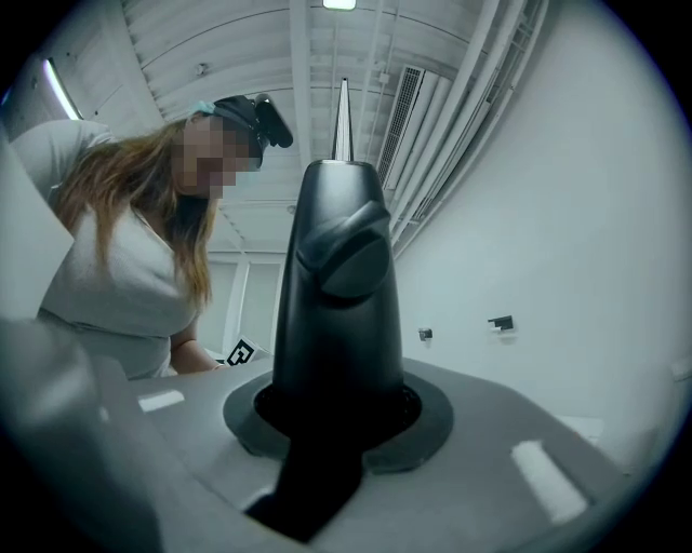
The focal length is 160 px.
What's the difference between how far the surface at (x=407, y=242) is and how far the surface at (x=481, y=365) is from the camera? I need it in meters. Tell me briefly. -> 1.48 m more distance.
What's the z-distance of the surface at (x=222, y=287) from the camera? I need it in meters. Tell me briefly. -> Roughly 2.84 m from the viewpoint.
Tell me how far into the scene the surface at (x=411, y=238) sits, measured from the camera. I need it in meters. Tell me briefly. -> Maybe 2.36 m.
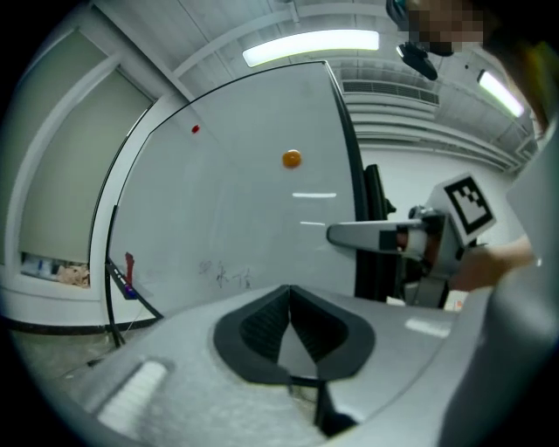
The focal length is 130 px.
What's the difference between how far the surface at (x=356, y=118) is and how far the surface at (x=396, y=291) is from the camera? I need it in meters. Tell me briefly. -> 0.99 m more distance.
What's the z-distance of the surface at (x=386, y=191) from the camera? I need it in meters. Tell me briefly. -> Roughly 1.27 m from the viewpoint.
Tell me how far into the scene the surface at (x=393, y=182) sits, measured from the camera. I need it in meters. Tell me briefly. -> Maybe 1.26 m.
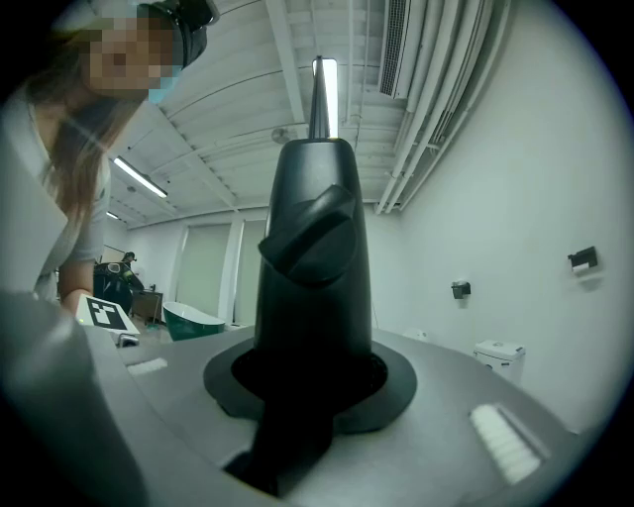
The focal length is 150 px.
What's the difference between how far the surface at (x=263, y=225) is and how far the surface at (x=420, y=266) is from the camera? I need it in meters. Tell me briefly. -> 0.88 m more distance.
What's the z-distance of the surface at (x=421, y=239) from the camera? I need it in meters. Tell me briefly. -> Roughly 1.83 m from the viewpoint.
Tell me how far into the scene the surface at (x=182, y=211) sits, measured from the camera. I need it in meters. Tell me briefly. -> Maybe 2.75 m.
